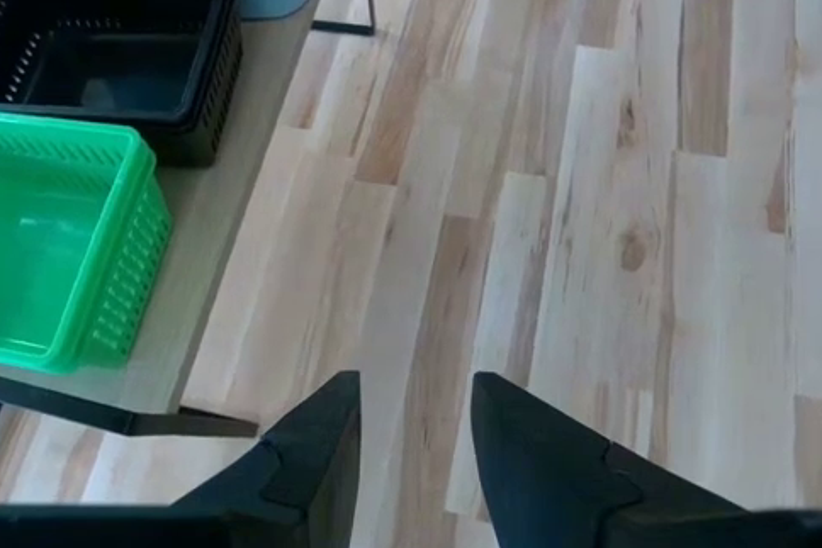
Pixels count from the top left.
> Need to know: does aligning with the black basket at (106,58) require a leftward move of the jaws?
yep
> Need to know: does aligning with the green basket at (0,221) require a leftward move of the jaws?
yep
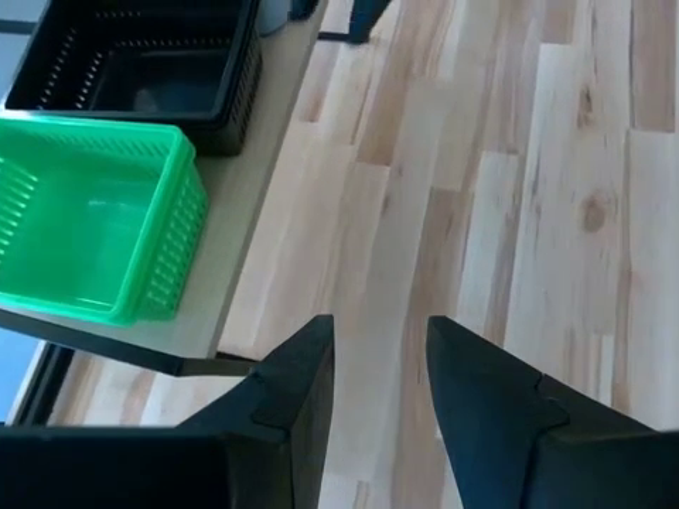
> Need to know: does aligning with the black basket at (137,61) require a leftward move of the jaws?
yep
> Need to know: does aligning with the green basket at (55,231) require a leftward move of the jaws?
yep
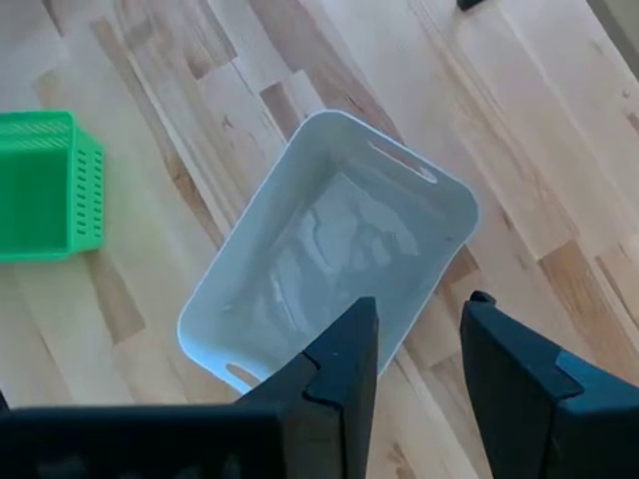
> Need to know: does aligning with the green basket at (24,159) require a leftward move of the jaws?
yep
